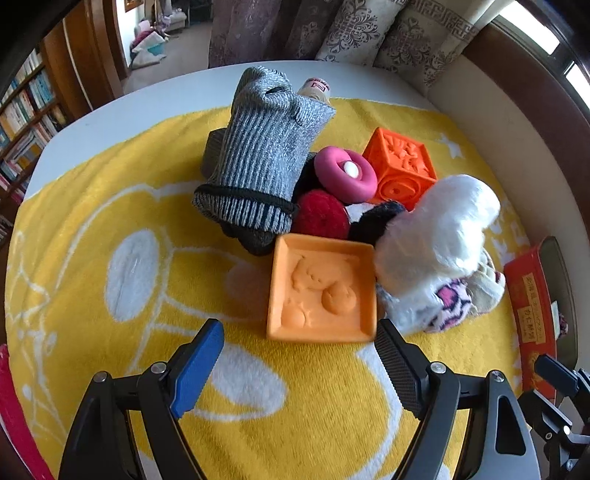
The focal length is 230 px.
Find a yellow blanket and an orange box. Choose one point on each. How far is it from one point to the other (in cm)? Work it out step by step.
Yellow blanket: at (117, 268), depth ≈ 13.7 cm
Orange box: at (322, 284), depth ≈ 11.0 cm
Difference across the image ≈ 15.4 cm
Depth difference = 13.7 - 11.0 = 2.7 cm
Total distance = √(difference across the image² + depth difference²) = √(15.4² + 2.7²) = 15.6 cm
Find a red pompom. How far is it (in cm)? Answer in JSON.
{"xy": [322, 215], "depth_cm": 13.2}
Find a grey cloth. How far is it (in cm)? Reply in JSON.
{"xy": [273, 127], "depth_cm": 9.0}
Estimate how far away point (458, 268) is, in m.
0.081
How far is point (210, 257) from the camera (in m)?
0.155
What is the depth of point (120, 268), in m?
0.138
